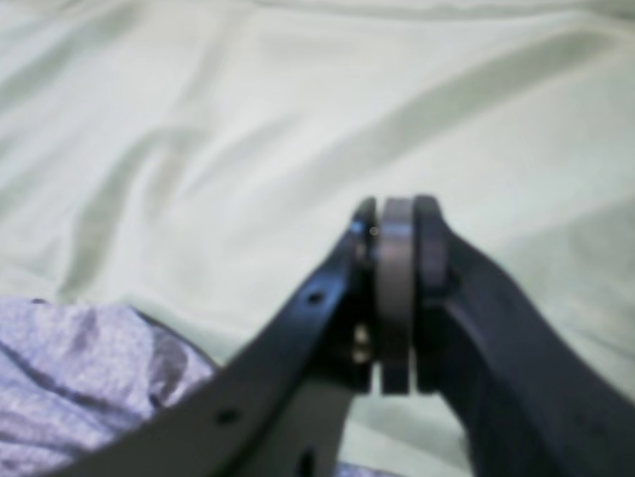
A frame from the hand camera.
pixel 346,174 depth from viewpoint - 10.5 inches
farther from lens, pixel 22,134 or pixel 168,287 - pixel 22,134
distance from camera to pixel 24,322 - 12.6 inches
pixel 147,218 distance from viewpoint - 12.5 inches
